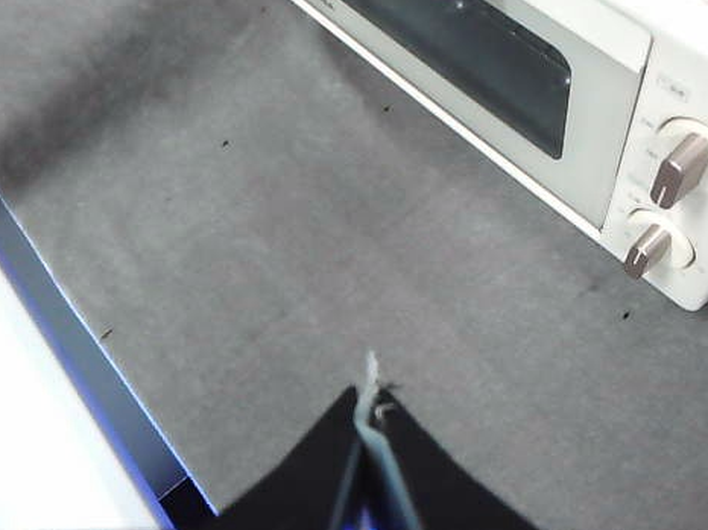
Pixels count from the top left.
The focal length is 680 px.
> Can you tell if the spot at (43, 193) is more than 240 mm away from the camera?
yes
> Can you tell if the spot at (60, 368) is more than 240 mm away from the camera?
yes
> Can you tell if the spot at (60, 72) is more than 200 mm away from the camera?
yes
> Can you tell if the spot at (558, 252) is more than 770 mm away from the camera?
no
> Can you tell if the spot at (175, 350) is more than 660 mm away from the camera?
no
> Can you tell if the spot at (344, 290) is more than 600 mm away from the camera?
no
